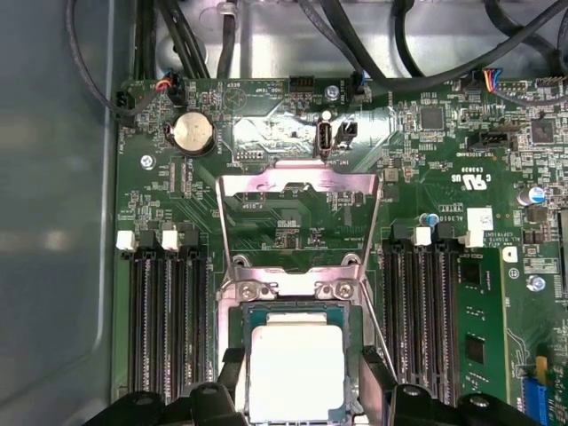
### Does the motherboard at (426,168) sit beyond the 80 millimeters mark from the camera?
Options: No | Yes
Yes

### Distance, point (87,39) to the motherboard at (426,168)?
Options: 173 millimeters | 380 millimeters | 256 millimeters
173 millimeters

### Which is closest to the camera between point (87,39) and point (316,19)?
Options: point (87,39) | point (316,19)
point (316,19)

### If you stretched a string from point (337,53) straight to point (344,118), how long would it be?
Options: 20 millimeters | 68 millimeters | 30 millimeters | 45 millimeters
45 millimeters

### Tell me how far into the scene point (461,331) sits, measured from the camera.
Options: 95 millimeters | 164 millimeters
164 millimeters

### Where along the depth axis is point (344,118), counting from the camera?
Options: 182 millimeters | 369 millimeters
182 millimeters

### how far away is point (27,115) from the camera in this shot
Options: 119 millimeters | 178 millimeters
119 millimeters

